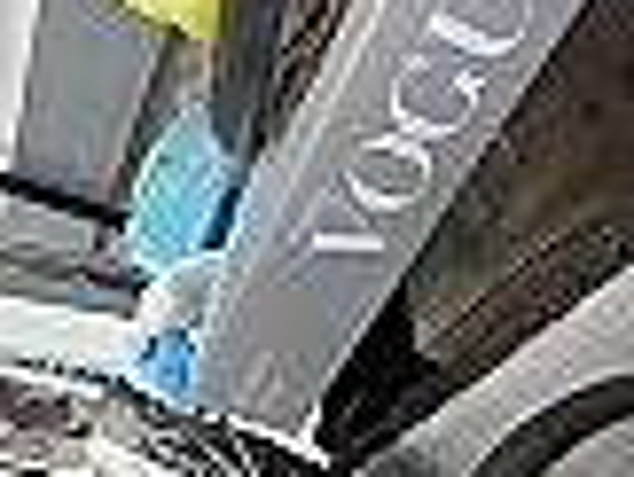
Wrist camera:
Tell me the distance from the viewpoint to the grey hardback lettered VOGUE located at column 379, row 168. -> 18.4 centimetres
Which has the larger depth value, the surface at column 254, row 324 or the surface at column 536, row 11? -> the surface at column 254, row 324
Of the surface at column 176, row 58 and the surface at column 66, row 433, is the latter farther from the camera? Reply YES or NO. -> NO
